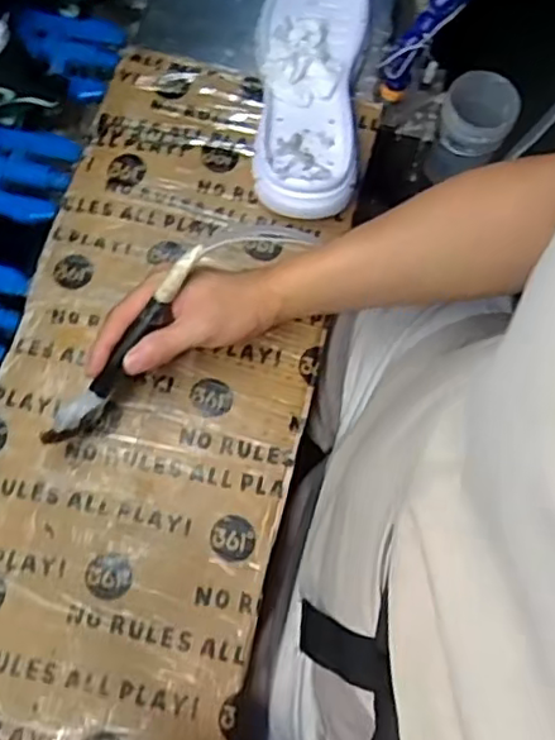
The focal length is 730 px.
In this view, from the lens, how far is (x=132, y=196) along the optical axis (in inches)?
24.39

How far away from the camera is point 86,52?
707 mm

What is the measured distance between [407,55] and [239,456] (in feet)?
1.201

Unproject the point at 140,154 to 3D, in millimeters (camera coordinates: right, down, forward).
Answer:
(-123, -193, 635)

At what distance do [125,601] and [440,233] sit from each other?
346 mm

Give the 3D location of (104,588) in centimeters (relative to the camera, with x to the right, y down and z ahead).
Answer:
(-12.7, 15.8, 55.0)

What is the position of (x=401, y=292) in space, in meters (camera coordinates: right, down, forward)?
(0.091, -0.058, 0.537)

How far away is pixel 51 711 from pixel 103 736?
40 mm

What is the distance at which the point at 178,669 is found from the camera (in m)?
0.541

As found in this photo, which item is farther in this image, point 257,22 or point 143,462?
point 257,22

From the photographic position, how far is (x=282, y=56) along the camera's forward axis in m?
0.627

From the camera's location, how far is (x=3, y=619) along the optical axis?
54.2 centimetres

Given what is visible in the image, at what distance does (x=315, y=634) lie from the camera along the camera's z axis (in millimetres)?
489

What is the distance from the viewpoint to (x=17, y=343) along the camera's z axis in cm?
59.2

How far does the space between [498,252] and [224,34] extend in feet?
1.177

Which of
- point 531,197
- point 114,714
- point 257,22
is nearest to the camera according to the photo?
point 531,197

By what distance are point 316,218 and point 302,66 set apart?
5.49 inches

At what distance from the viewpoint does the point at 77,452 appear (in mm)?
569

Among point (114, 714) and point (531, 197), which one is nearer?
point (531, 197)

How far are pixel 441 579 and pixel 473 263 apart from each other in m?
0.240

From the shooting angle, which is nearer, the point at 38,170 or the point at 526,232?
the point at 526,232

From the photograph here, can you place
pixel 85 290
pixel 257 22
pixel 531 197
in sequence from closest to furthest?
pixel 531 197
pixel 85 290
pixel 257 22

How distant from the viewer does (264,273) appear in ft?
1.769
